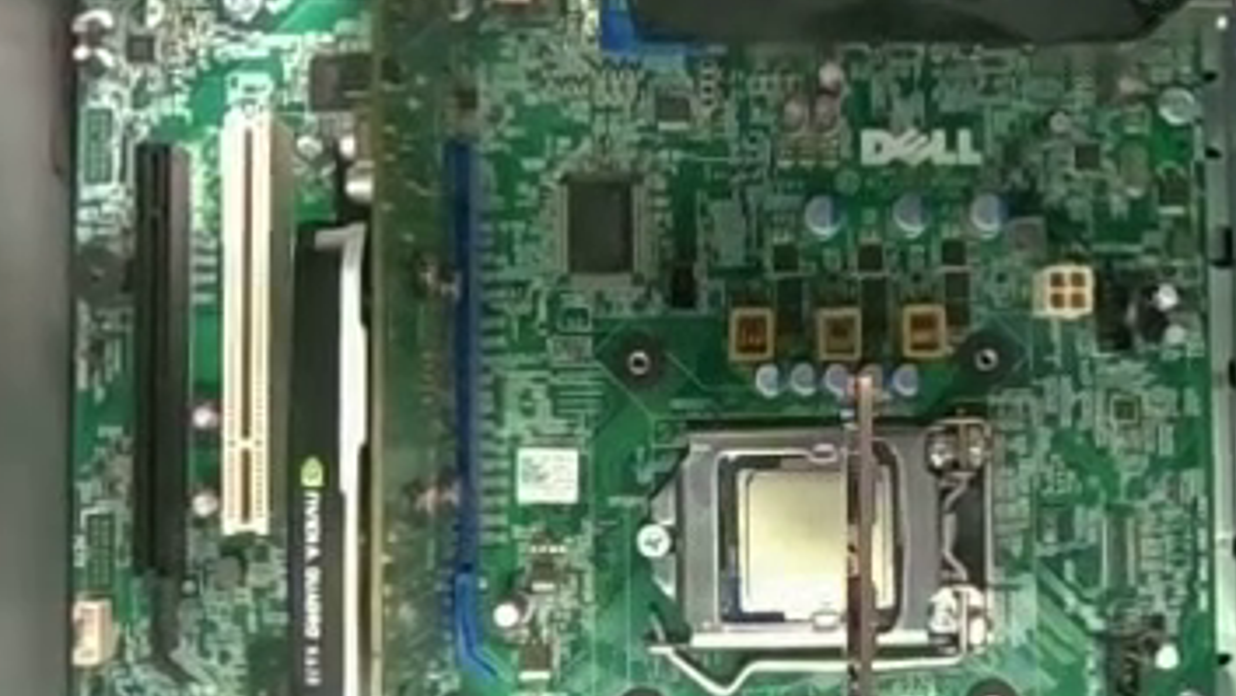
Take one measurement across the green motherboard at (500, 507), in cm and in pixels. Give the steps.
Physical size ≈ 24.2 cm
Opposite edges: (75, 507), (1206, 507)
Size in pixels = 1206 − 75 = 1131 px
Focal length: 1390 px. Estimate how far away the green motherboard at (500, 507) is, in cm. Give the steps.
Distance = focal length × physical size / size in pixels = 1390 × 24.2 / 1131 = 29.7 cm
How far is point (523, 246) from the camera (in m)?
0.299
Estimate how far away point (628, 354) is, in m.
0.299
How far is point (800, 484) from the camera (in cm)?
29.4
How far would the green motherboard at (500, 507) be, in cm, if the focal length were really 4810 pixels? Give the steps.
Distance = focal length × physical size / size in pixels = 4810 × 24.2 / 1131 = 102.9 cm
